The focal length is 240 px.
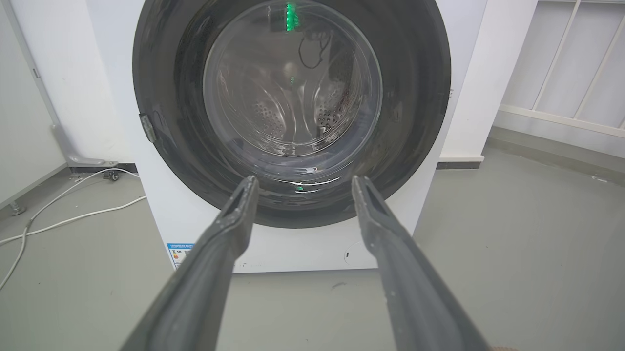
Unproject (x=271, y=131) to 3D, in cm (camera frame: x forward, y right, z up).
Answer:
(51.1, -8.6, 7.9)

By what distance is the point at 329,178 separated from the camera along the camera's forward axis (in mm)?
484

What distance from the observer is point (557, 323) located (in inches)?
22.38

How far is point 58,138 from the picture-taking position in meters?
1.064

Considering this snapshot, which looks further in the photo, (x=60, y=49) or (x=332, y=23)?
(x=60, y=49)

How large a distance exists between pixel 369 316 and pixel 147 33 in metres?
0.739

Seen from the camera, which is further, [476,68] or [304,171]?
[476,68]

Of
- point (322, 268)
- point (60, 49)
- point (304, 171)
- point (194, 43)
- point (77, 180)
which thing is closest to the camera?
point (194, 43)

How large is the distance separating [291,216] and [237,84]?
284mm

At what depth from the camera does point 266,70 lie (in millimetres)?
445

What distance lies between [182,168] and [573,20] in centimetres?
199.7

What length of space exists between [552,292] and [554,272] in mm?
96

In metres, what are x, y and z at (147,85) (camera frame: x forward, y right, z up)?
(0.380, -0.267, 0.135)

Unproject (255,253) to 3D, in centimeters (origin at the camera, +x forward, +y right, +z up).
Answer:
(62.4, -14.8, -22.3)

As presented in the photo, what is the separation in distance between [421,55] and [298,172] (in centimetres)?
30.2

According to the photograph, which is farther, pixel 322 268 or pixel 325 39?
pixel 322 268

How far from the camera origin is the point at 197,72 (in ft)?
1.299

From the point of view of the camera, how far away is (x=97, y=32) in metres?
0.359

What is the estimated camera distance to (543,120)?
147.4cm

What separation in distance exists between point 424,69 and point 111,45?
19.82 inches

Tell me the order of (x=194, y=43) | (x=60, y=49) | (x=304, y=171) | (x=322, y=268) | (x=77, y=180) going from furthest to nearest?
(x=77, y=180) > (x=60, y=49) > (x=322, y=268) > (x=304, y=171) > (x=194, y=43)

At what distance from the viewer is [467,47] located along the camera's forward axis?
1.330ft

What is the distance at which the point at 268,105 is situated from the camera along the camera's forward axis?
48.3cm
